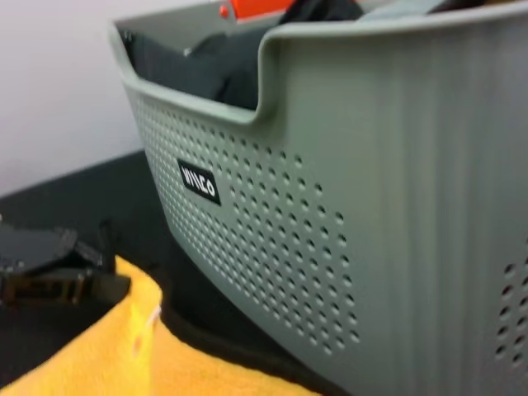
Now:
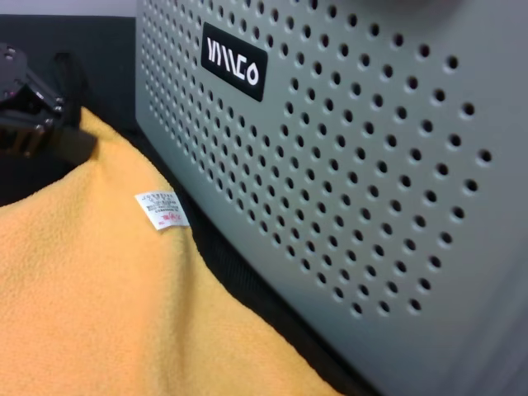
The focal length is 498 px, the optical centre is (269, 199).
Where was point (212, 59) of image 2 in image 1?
[188, 181]
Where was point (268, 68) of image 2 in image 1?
[216, 182]
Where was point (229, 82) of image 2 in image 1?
[201, 195]
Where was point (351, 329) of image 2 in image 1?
[331, 363]
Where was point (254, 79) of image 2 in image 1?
[212, 191]
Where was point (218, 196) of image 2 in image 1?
[224, 279]
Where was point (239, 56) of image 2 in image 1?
[200, 176]
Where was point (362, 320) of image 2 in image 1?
[333, 354]
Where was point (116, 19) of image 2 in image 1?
hidden
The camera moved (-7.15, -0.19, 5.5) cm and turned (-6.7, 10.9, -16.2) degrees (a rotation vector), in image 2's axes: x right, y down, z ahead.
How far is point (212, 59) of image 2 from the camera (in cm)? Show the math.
In image 1: (188, 181)
Lens distortion: small
With the camera's turn undone = (188, 181) rotated by (6.7, -10.9, 16.2) degrees = (103, 83)
Shift in x = 103 - 212 = -109 px
Pixels from centre = 103 - 269 = -166 px
Depth = (focal length * move right - pixels from centre * move ahead) / shift = (498 * (-7.15) - (-166) * 5.5) / (-109) = (-3560.7 - (-913)) / (-109) = -2647.7 / (-109) = 24.3 cm
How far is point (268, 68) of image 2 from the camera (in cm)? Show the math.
In image 1: (216, 182)
Lens distortion: small
With the camera's turn undone = (216, 182) rotated by (6.7, -10.9, 16.2) degrees = (133, 93)
Shift in x = 133 - 268 = -135 px
Pixels from centre = 133 - 269 = -136 px
Depth = (focal length * move right - pixels from centre * move ahead) / shift = (498 * (-7.15) - (-136) * 5.5) / (-135) = (-3560.7 - (-748)) / (-135) = -2812.7 / (-135) = 20.8 cm
